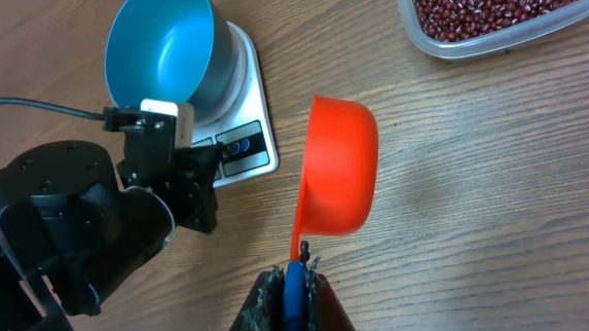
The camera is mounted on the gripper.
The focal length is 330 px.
### What depth would a depth sensor at the camera report for the spot at pixel (580, 112)?
a: 1049 mm b: 283 mm c: 545 mm d: 2020 mm
b

### What depth would a depth sensor at the camera report for the spot at pixel (268, 238)?
a: 210 mm b: 406 mm c: 108 mm d: 785 mm
b

### What depth would a depth sensor at the camera report for the spot at pixel (290, 180)?
a: 400 mm b: 189 mm
a

### What depth would a depth sensor at the camera report for the spot at pixel (397, 248)?
a: 501 mm b: 339 mm c: 739 mm
b

